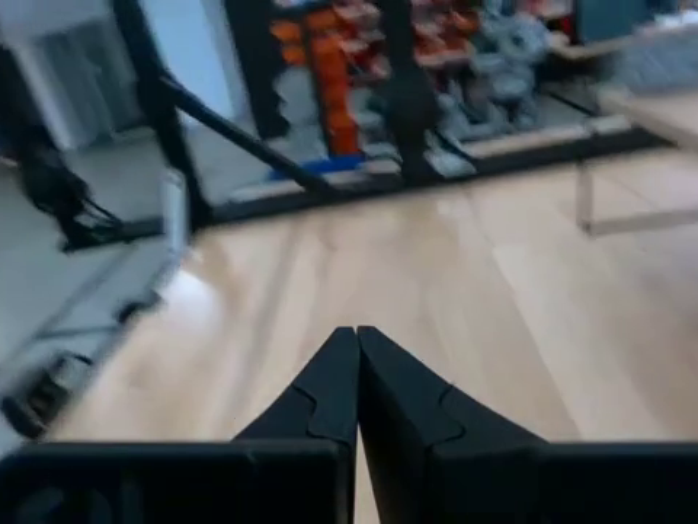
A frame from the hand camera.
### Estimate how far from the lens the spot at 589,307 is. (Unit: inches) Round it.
Its depth is about 16 inches.

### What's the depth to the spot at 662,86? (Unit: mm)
The spot at 662,86 sits about 397 millimeters away.

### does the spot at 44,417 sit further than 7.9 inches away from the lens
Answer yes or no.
yes

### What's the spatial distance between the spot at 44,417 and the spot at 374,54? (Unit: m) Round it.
Estimated: 2.19 meters.

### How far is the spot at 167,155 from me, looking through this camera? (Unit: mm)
Estimated at 714 millimeters.

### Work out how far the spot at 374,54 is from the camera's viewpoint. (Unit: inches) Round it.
It's roughly 88 inches from the lens.

